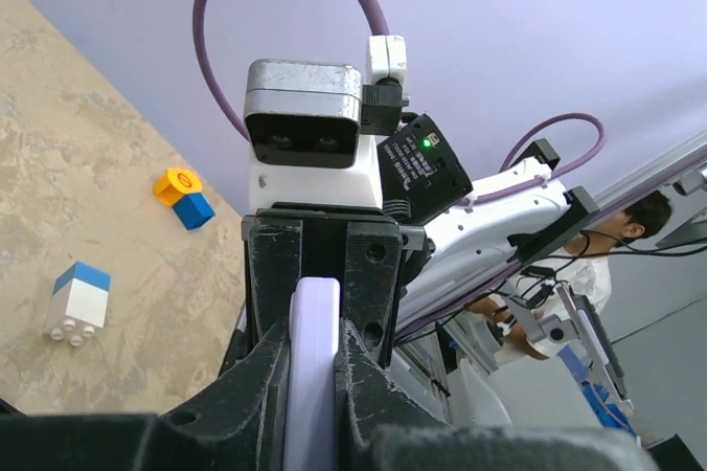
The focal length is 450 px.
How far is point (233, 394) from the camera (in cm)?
8.5
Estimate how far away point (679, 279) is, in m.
2.622
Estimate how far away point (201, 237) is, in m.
0.618
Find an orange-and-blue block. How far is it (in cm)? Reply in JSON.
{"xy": [178, 185], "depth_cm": 58.2}
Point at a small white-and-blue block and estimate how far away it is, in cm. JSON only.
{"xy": [80, 300], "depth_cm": 36.2}
